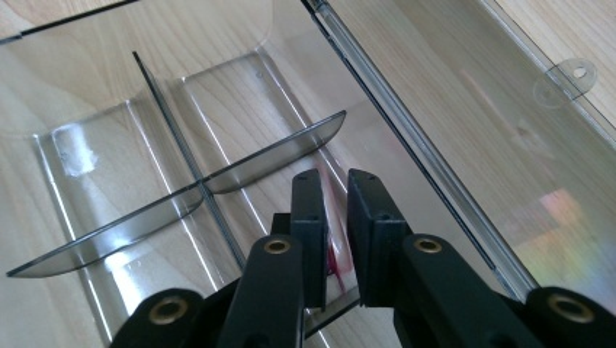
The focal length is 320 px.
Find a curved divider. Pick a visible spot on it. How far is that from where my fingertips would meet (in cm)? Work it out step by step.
Where the fingertips would meet: at (332, 192), depth ≈ 11.2 cm
Curved divider: at (276, 152), depth ≈ 12.0 cm
Forward = object depth - fingertip depth = 12.0 - 11.2 = 0.8 cm
Right of the fingertips ≈ -2.0 cm
Down from the fingertips ≈ -1.4 cm
Straight-line distance = √(forward² + right² + down²) = √(0.8² + (-2.0)² + (-1.4)²) = 2.6 cm
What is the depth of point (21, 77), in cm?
10.8
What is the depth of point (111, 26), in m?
0.108
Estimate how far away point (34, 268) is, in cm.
9.6
